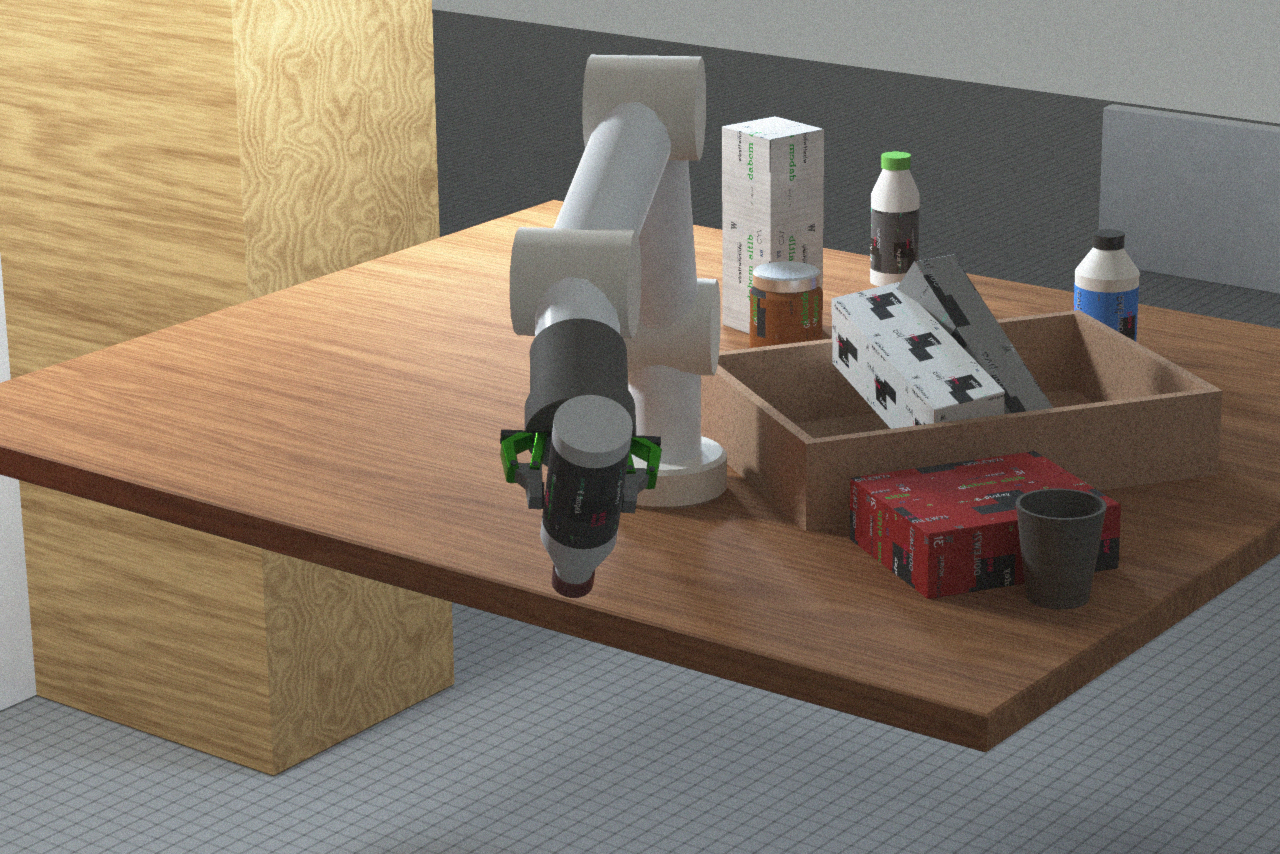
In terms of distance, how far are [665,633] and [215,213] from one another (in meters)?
1.567

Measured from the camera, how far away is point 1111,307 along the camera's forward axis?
2814 millimetres

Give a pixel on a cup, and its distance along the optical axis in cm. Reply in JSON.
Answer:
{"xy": [1059, 545], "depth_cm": 223.1}

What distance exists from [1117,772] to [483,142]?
373.4 cm

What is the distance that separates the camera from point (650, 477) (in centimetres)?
206.5

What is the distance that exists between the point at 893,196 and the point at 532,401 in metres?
1.061

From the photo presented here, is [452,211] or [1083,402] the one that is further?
[452,211]

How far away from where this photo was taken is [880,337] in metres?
2.544

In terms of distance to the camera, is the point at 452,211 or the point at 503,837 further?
the point at 452,211

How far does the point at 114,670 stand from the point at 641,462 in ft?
5.569

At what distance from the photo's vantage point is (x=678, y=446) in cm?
247.5

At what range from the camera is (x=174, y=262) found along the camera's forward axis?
3712 mm

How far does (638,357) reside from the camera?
2445 mm

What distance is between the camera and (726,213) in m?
2.933

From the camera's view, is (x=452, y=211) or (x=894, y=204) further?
(x=452, y=211)

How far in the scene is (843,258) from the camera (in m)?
3.207

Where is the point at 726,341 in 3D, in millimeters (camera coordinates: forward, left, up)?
(2922, -85, 84)

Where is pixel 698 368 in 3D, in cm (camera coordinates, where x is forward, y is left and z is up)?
(245.0, -4.8, 4.8)
